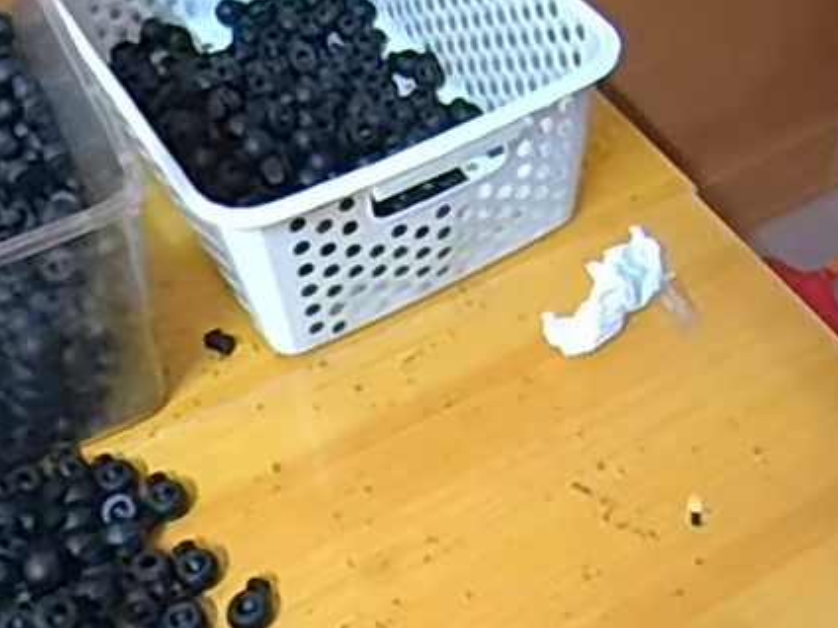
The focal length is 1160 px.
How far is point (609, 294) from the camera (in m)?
0.551
